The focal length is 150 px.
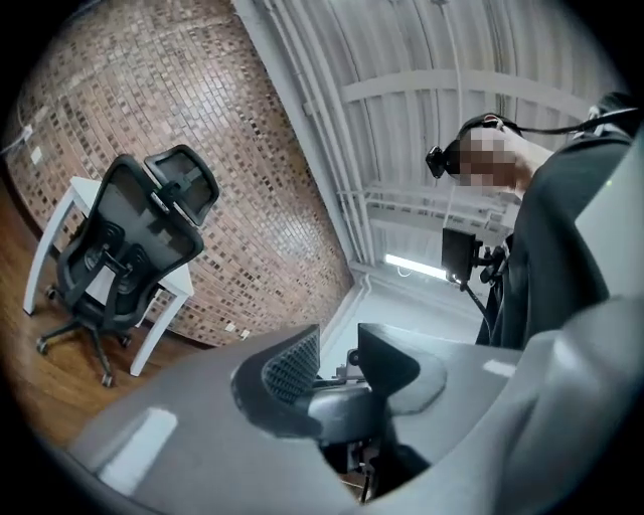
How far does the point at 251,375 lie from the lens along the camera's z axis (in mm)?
51
